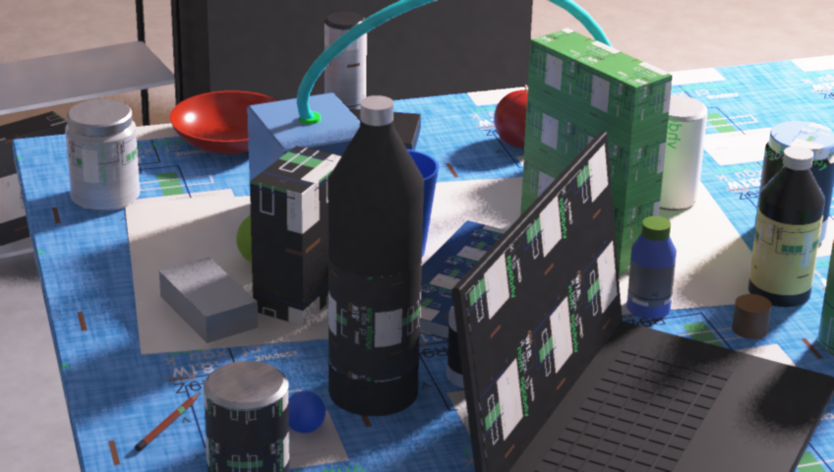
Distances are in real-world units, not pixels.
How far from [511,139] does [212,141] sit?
14.51 inches

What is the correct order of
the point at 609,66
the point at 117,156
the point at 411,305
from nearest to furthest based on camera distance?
the point at 411,305, the point at 609,66, the point at 117,156

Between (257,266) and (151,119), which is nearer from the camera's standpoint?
(257,266)

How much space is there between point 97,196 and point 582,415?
2.179 ft

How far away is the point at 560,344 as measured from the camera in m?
1.691

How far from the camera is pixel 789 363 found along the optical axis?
1799mm

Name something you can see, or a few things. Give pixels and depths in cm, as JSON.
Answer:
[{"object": "can", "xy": [683, 153], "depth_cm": 204.2}, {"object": "pencil", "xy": [165, 423], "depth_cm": 167.1}]

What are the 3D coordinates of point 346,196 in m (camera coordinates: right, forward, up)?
(-0.063, 1.595, 0.036)

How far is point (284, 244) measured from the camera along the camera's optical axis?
70.93 inches

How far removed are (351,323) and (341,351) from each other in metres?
0.038

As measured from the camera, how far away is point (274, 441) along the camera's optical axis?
5.088 ft

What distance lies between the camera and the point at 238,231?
1931mm

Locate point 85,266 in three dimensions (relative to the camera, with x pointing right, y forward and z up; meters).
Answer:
(-0.364, 1.938, -0.034)

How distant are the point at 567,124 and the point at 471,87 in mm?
1384

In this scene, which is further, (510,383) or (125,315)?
(125,315)

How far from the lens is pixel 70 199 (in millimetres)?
2076

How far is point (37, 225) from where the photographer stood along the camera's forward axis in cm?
201.8

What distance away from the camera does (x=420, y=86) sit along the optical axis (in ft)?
10.757
